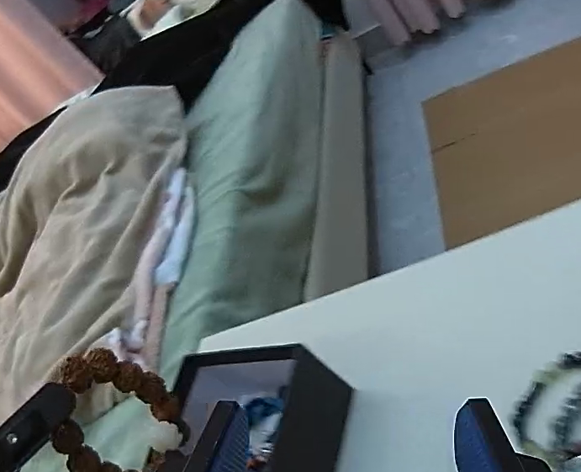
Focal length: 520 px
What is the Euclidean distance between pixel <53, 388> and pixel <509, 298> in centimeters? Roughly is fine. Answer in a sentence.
It's about 25 centimetres.
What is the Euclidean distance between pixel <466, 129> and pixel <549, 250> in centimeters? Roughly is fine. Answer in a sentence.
It's about 95 centimetres.
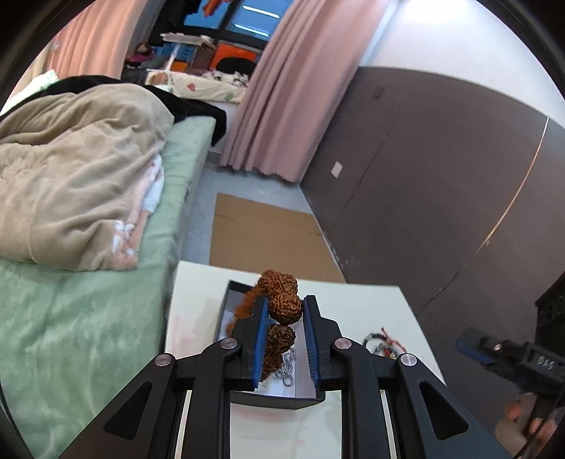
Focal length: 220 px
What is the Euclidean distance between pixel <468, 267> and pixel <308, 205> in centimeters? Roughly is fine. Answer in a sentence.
It's about 125 centimetres.
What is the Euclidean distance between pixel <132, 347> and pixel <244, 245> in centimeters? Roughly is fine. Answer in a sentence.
It's about 88 centimetres.
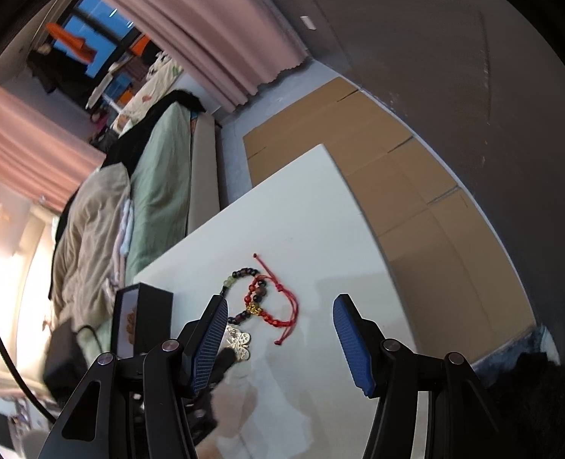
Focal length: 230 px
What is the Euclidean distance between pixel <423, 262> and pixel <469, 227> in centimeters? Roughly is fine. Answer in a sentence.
It's about 17 centimetres.
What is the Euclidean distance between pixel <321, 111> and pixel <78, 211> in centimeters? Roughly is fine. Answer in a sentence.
It's about 112 centimetres.
